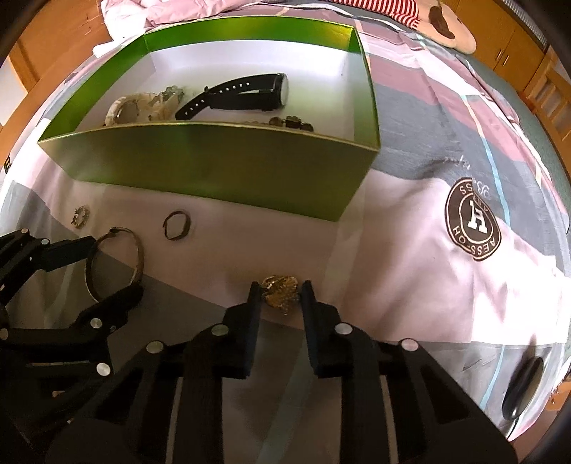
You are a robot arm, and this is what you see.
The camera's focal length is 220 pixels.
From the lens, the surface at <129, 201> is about 0.14 m away.
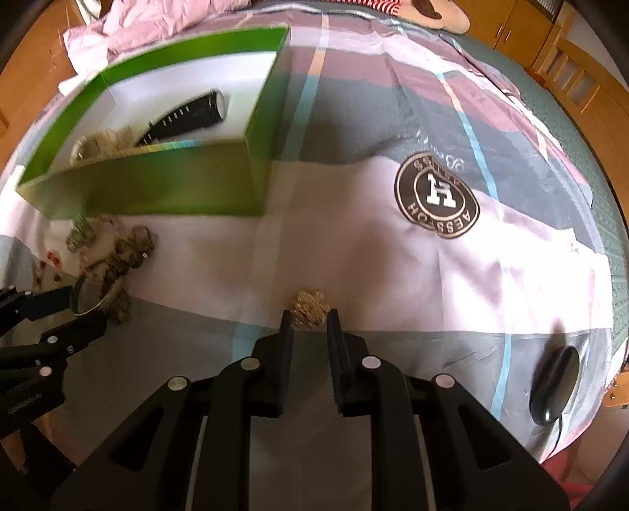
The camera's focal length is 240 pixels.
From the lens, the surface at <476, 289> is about 0.15 m away.
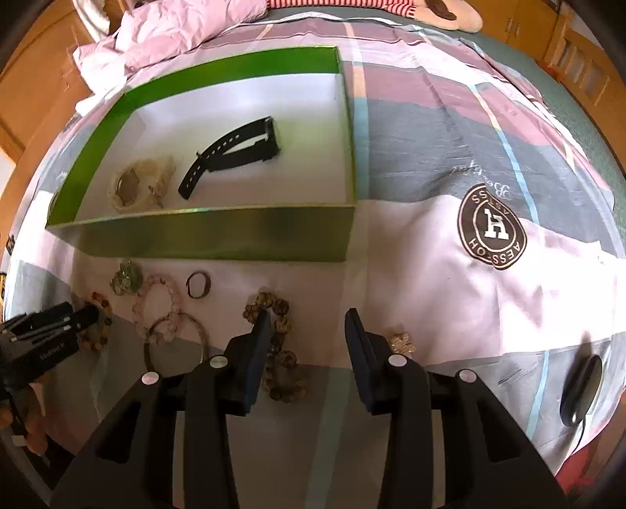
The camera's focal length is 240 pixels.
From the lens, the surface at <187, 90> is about 0.21 m away.
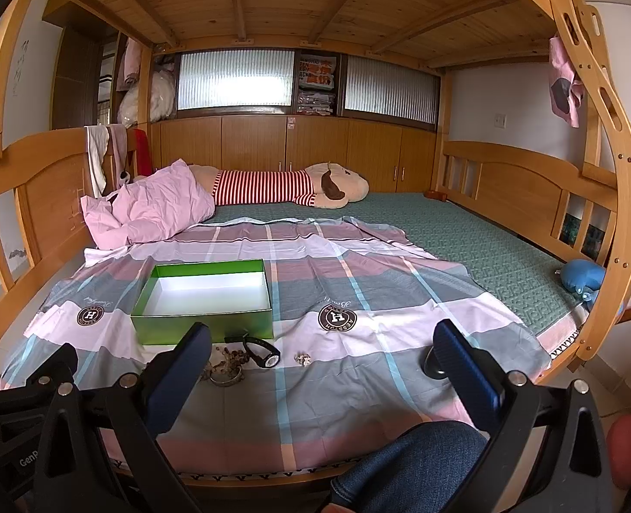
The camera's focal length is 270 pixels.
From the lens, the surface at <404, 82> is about 1.44 m away.
